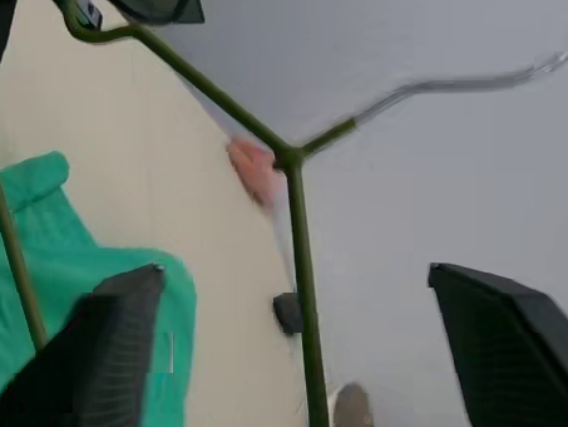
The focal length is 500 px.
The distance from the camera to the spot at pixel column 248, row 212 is 78.0 centimetres.
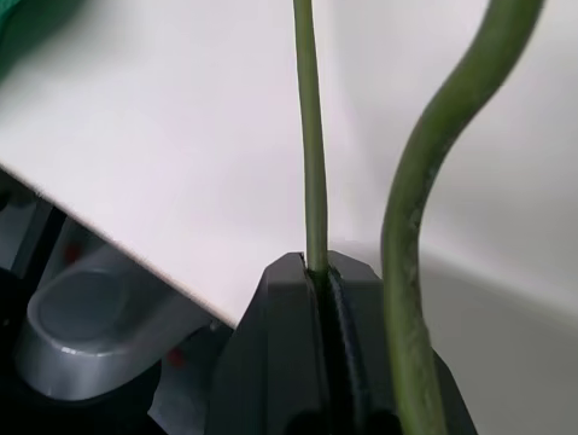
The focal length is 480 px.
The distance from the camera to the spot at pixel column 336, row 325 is 7.1 centimetres.
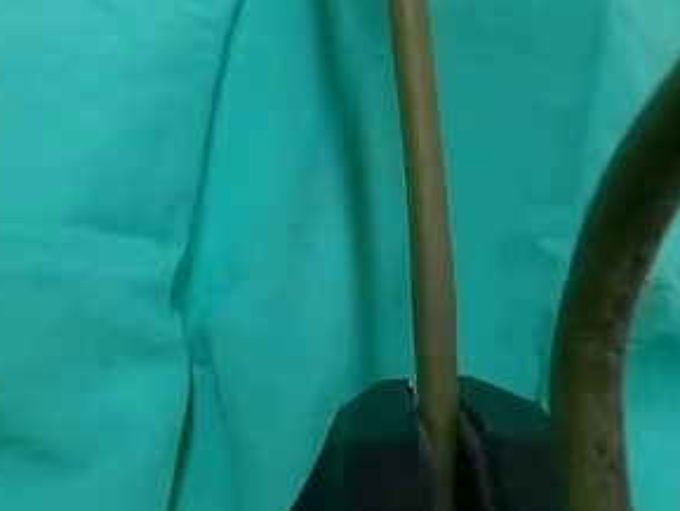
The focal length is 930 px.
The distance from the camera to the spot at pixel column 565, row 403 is 6.0 centimetres.
